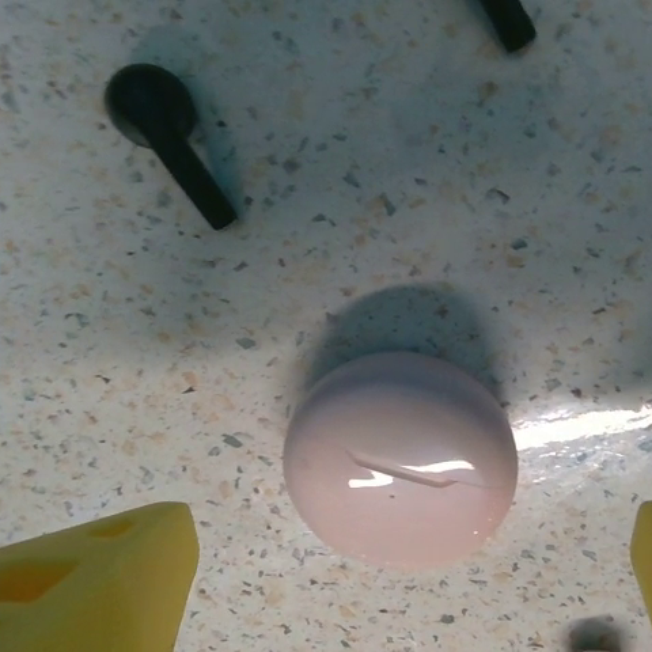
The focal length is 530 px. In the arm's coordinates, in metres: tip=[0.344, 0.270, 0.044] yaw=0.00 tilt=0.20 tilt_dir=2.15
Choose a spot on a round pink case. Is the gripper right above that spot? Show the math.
Round pink case: pixel (401, 461)
Going straight down, the gripper lands at: (420, 483)
Gap right in the picture ≈ -0.004 m
Gap up in the picture ≈ 0.005 m
Picture right, in the arm's axes = (cos(yaw), sin(yaw)) = (cos(0.00), sin(0.00)) = (1.000, 0.000)
Picture up, in the arm's axes = (-sin(yaw), cos(yaw)) = (0.000, 1.000)
Move = gap right × picture right + gap up × picture up = -0.004 × (1.000, 0.000) + 0.005 × (0.000, 1.000) = (-0.004, 0.005) m
Target = tip + move = (0.344, 0.270) + (-0.004, 0.005) = (0.340, 0.275) m
Length of the move = √((-0.004)² + 0.005²) = 0.006 m
Lined up (within 0.02 m)? 0.006 < 0.02, so yes
